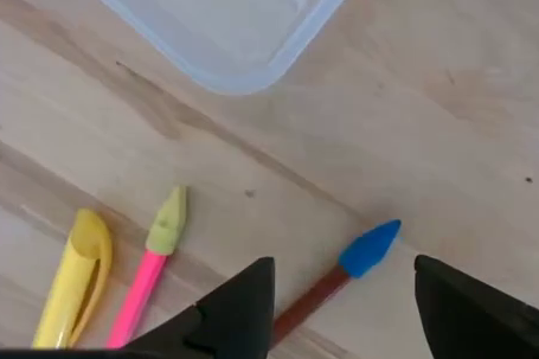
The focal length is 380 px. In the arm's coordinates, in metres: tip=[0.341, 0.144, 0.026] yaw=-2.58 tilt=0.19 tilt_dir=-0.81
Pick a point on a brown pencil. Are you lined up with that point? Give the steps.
Brown pencil: at (323, 292)
Going straight down, the gripper lands at: (339, 242)
Gap right in the picture ≈ -0.006 m
Gap up in the picture ≈ -0.017 m
Picture right, in the arm's axes = (cos(yaw), sin(yaw)) = (cos(-2.58), sin(-2.58)) = (-0.846, -0.533)
Picture up, in the arm's axes = (-sin(yaw), cos(yaw)) = (0.533, -0.846)
Move = gap right · picture right + gap up · picture up = -0.006 · (-0.846, -0.533) + (-0.017) · (0.533, -0.846) = (-0.004, 0.018) m
New position = tip + move = (0.341, 0.144) + (-0.004, 0.018) = (0.337, 0.162) m
Distance to move = √((-0.004)² + 0.018²) = 0.018 m
Lined up (within 0.02 m)? 0.018 < 0.02, so yes
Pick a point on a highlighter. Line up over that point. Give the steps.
Highlighter: at (72, 281)
Going straight down, the gripper lands at: (339, 242)
Gap right in the picture ≈ -0.094 m
Gap up in the picture ≈ -0.012 m
Picture right, in the arm's axes = (cos(yaw), sin(yaw)) = (cos(-2.58), sin(-2.58)) = (-0.846, -0.533)
Picture up, in the arm's axes = (-sin(yaw), cos(yaw)) = (0.533, -0.846)
Move = gap right · picture right + gap up · picture up = -0.094 · (-0.846, -0.533) + (-0.012) · (0.533, -0.846) = (0.073, 0.060) m
New position = tip + move = (0.341, 0.144) + (0.073, 0.060) = (0.414, 0.204) m
Distance to move = √(0.073² + 0.060²) = 0.094 m
Already lined up (within 0.02 m)? 0.094 ≥ 0.02, so no
